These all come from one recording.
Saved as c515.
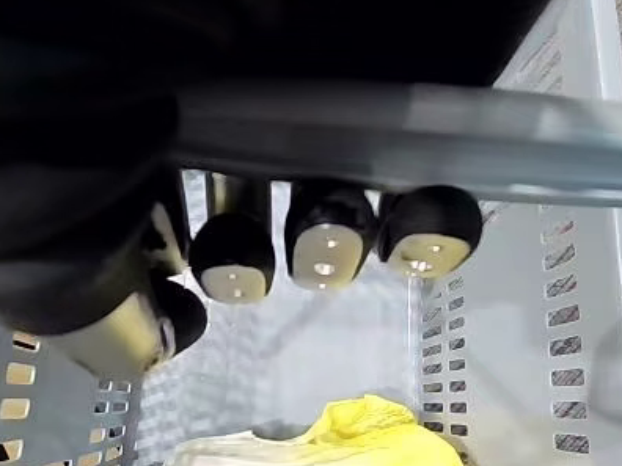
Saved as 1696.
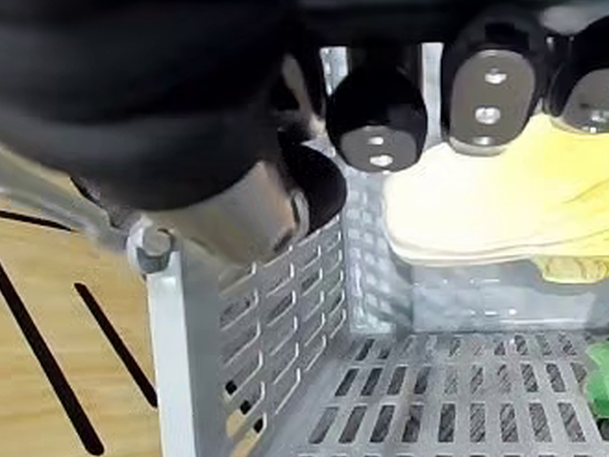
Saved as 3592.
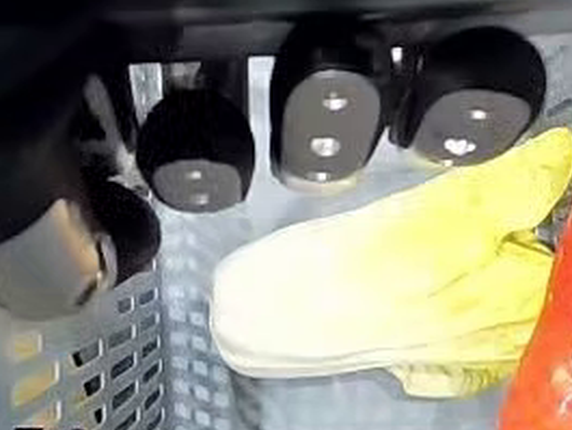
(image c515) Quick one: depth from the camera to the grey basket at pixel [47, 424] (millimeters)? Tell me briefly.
Looks like 192 millimetres.
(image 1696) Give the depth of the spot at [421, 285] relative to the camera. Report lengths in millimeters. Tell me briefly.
Its depth is about 371 millimetres.
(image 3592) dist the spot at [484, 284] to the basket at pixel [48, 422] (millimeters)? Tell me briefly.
I get 202 millimetres.
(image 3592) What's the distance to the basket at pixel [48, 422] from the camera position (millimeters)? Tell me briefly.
Looks like 210 millimetres.
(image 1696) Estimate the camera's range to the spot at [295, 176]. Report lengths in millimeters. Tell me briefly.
The spot at [295, 176] sits about 94 millimetres away.
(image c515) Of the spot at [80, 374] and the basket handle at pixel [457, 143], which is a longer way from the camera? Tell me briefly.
The spot at [80, 374] is more distant.
